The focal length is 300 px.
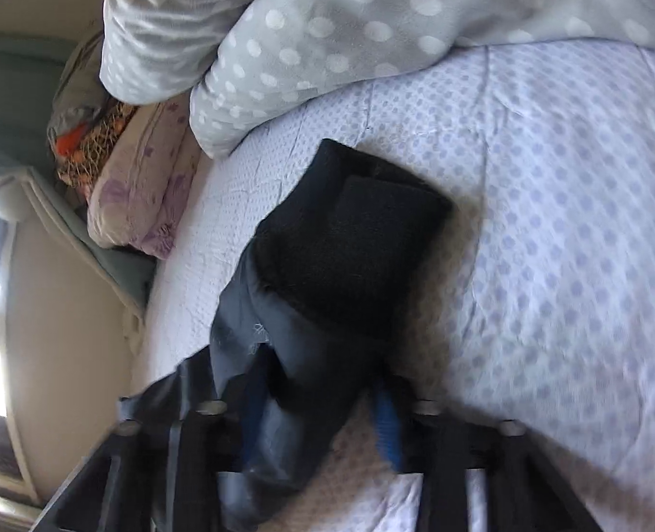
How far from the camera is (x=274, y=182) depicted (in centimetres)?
23.6

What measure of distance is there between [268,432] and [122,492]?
0.064m

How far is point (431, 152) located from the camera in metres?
0.119

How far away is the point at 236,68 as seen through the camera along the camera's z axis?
0.160m

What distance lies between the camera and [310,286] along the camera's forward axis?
0.352 ft

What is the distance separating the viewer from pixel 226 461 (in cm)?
6.4

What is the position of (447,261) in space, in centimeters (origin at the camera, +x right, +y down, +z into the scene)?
(4.4, -0.2, 10.3)

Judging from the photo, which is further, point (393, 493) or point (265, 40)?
point (265, 40)

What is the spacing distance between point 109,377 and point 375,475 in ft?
3.410

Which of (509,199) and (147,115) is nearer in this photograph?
(509,199)

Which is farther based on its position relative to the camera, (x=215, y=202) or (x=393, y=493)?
(x=215, y=202)

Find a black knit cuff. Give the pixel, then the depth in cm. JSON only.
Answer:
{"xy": [353, 248], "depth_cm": 10.8}

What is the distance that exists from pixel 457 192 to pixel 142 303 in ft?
2.521

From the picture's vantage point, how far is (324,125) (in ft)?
0.627

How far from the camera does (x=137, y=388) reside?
0.719 meters

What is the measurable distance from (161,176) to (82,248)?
0.329 m

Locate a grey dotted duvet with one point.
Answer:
(367,23)

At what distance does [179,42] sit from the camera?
15.1 centimetres

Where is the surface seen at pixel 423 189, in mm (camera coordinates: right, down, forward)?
(39, -31, 113)
